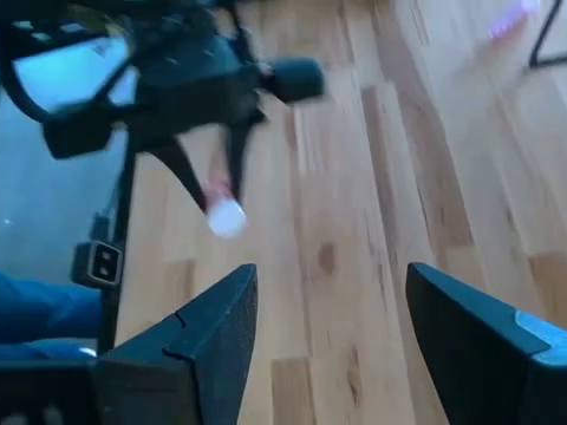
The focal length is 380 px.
Q: The spot at (327, 44) from the spot at (202, 272), distance? [m] Digits only.
A: 0.357
Q: How much farther from the camera is the spot at (86, 182) than the spot at (202, 272)? [m] Digits only.
A: 1.159
Q: Distance to the spot at (327, 44) exceeds distance to the spot at (40, 401) by how much? [m] Digits only.
A: 0.503
Q: please estimate depth for the spot at (223, 44)
[m] Digits only.
A: 0.224
Q: What's the camera's distance to the spot at (293, 324)? [m] Digits only.
A: 0.396
Q: Compute the depth of the spot at (434, 57) in camera coordinates. [m] Digits only.
A: 0.485
Q: From the spot at (86, 182), how far is the spot at (223, 44)? [m] Digits only.
A: 1.582
Q: what's the real distance the spot at (434, 57) to the spot at (40, 401)
[m] Digits only.
A: 0.544
